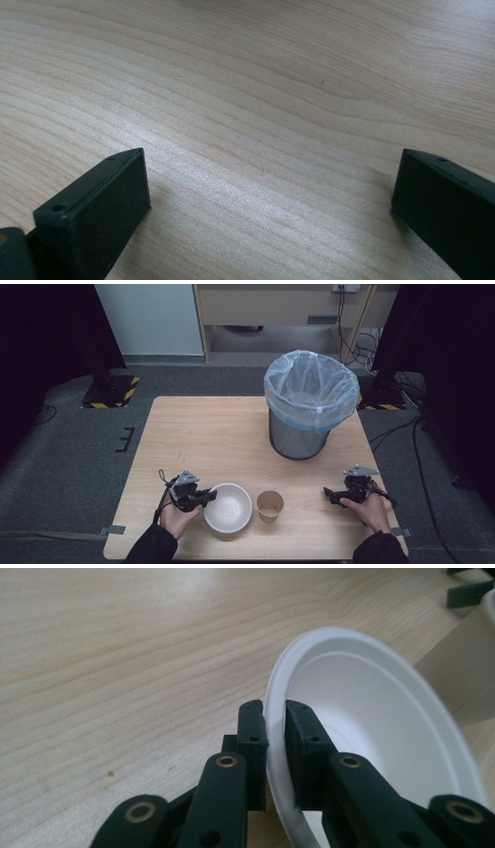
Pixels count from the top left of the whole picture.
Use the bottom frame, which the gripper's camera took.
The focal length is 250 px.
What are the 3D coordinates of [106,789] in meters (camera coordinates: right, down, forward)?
(-0.066, 0.038, 0.118)

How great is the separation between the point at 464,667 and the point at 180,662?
17.1cm

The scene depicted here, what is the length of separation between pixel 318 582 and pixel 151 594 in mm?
165

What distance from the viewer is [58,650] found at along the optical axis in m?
0.14

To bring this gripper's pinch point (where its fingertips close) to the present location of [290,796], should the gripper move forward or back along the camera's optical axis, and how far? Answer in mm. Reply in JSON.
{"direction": "back", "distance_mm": 31}

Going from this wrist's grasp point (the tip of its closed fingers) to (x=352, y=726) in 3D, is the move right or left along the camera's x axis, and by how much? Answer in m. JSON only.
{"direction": "right", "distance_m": 0.058}

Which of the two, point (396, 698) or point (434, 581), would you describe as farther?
point (434, 581)

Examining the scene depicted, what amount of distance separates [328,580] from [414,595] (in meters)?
0.12

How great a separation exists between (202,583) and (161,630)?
0.06 metres

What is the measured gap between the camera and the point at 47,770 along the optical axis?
0.12 meters

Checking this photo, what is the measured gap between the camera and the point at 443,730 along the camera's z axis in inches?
5.32

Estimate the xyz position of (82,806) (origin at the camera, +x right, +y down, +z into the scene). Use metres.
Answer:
(-0.074, 0.044, 0.112)

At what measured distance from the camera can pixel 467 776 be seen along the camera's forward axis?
119 mm

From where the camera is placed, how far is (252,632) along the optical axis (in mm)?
194

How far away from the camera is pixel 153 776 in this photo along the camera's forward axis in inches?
4.97

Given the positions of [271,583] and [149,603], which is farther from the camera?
[271,583]

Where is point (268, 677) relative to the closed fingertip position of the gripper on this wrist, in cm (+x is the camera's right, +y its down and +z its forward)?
(0.4, -2.8, 6.5)

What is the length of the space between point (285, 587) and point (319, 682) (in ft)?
0.42

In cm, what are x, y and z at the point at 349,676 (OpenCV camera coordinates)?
(6.3, -1.9, 15.5)

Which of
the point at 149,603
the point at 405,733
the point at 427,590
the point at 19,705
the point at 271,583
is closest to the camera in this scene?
the point at 19,705

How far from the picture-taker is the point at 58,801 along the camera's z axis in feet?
0.36

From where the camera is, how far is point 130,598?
0.579 feet

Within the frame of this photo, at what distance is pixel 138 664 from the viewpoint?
154 mm

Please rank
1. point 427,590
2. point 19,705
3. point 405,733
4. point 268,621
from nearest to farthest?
point 19,705
point 405,733
point 268,621
point 427,590

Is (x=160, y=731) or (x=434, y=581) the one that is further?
(x=434, y=581)

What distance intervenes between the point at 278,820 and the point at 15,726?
0.14 m

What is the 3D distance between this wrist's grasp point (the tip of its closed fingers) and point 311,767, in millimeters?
40
